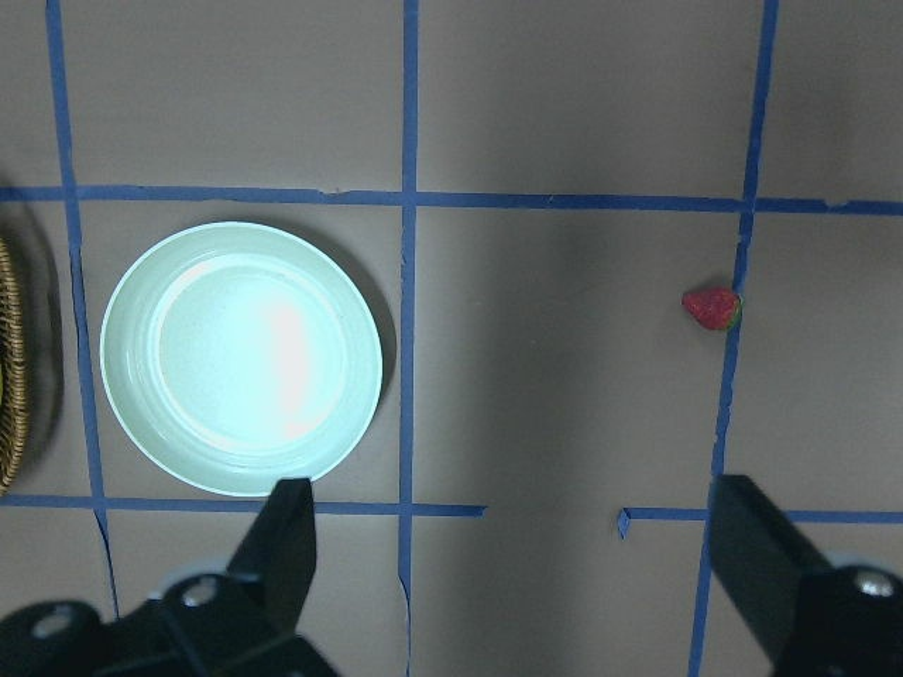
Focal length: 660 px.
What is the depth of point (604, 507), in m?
0.51
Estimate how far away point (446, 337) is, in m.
0.48
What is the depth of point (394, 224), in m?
0.47
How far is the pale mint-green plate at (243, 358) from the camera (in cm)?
47.8
